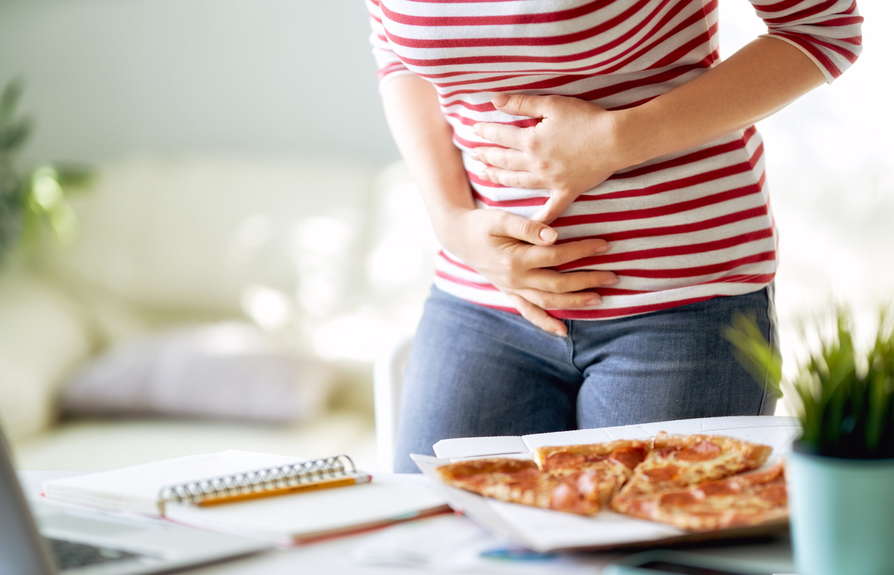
**How far does the blurred pillow at 203,376 sit from the pizza at 640,479? Roughly is fine.**
~1.8 m

**The blurred pillow at 203,376 vs the pizza at 640,479, which is nearer the lens?**
the pizza

**What's the depth of the yellow pencil in this frame? Roughly is fine.**
~1.0 m

